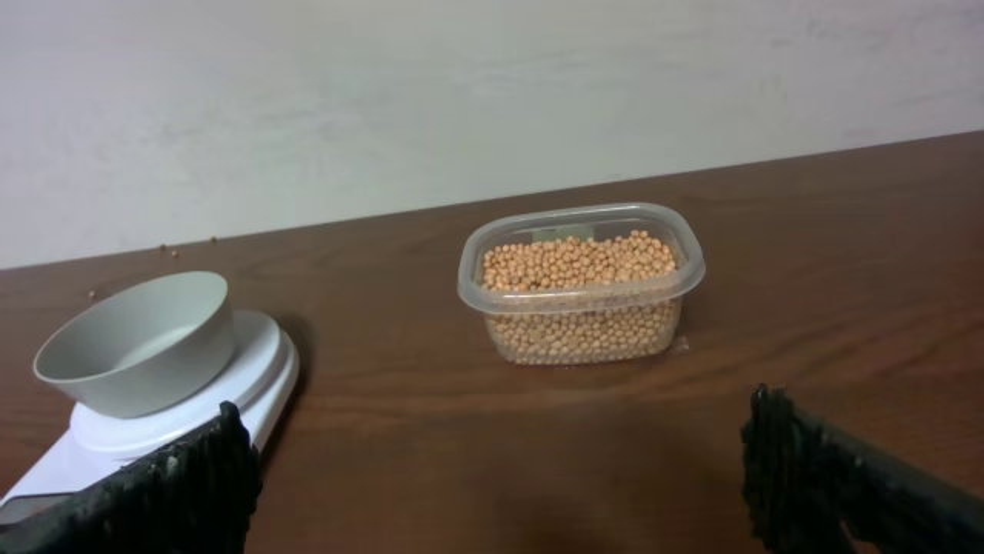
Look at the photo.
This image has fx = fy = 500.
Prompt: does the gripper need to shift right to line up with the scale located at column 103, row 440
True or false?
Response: false

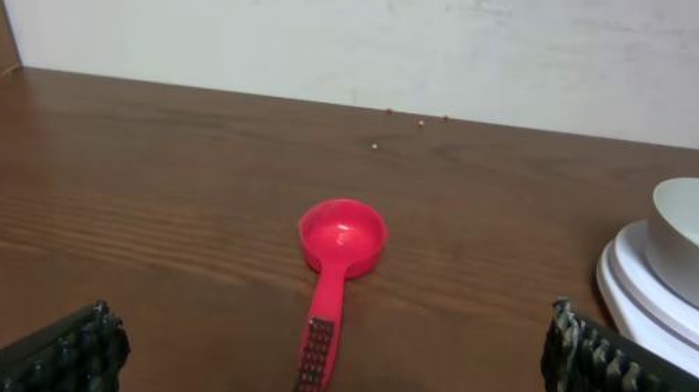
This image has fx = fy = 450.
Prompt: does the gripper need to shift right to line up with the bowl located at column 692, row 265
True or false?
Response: true

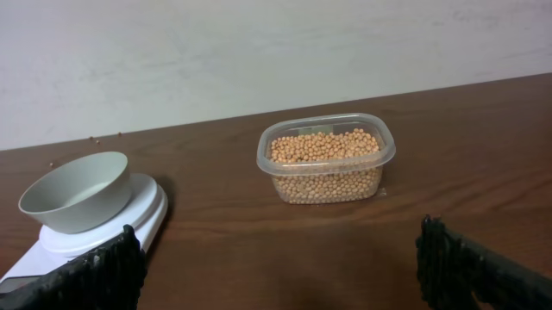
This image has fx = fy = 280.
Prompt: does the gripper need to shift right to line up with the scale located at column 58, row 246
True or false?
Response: false

